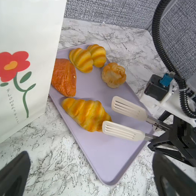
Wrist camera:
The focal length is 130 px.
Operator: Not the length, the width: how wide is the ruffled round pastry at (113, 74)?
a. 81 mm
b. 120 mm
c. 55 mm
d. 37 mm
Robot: a.
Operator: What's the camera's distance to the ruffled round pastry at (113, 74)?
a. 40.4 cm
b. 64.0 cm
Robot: a.
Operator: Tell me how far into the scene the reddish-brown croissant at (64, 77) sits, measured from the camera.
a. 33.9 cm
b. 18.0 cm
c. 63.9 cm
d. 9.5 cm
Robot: a.
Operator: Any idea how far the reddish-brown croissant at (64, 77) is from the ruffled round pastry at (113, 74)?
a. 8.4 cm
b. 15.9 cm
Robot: b.
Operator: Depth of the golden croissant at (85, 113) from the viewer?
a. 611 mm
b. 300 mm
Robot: b.
